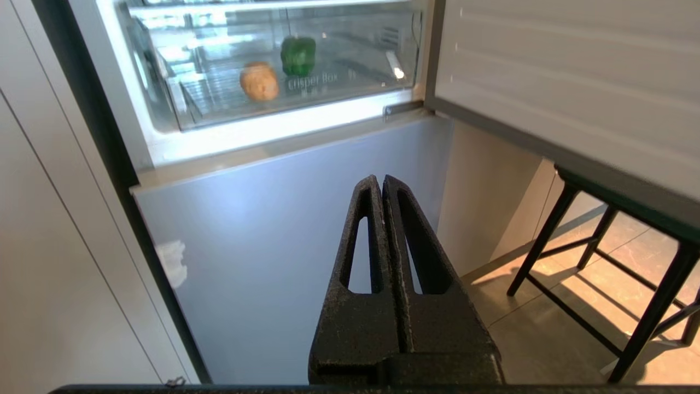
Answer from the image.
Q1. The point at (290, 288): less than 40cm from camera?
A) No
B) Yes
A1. A) No

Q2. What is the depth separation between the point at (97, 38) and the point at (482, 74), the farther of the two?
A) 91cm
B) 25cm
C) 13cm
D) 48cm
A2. C) 13cm

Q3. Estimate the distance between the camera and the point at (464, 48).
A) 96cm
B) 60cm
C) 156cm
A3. B) 60cm

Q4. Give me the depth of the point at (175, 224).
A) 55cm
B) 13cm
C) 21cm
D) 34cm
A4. A) 55cm

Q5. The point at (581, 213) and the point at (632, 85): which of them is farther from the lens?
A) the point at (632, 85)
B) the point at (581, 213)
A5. B) the point at (581, 213)

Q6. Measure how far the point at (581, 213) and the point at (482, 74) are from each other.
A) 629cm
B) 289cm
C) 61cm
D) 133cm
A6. D) 133cm

